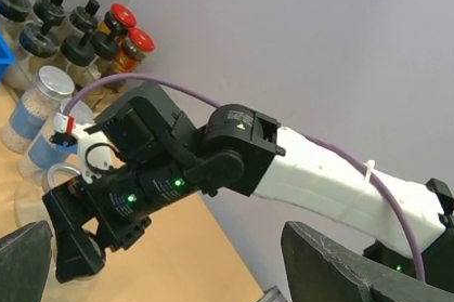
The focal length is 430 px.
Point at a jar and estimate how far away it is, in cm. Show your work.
Pixel: (51, 88)
Edges: (20, 100), (47, 117)
Size in pixels = sqrt((47 - 20)^2 + (117 - 100)^2) = 32 px
Real size ≈ 4.8 cm
Distance from the camera = focal length * real size / size in pixels = 430 * 4.8 / 32 = 64.5 cm
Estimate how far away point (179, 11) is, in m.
0.922
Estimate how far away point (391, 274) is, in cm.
9.5
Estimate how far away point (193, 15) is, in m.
0.904
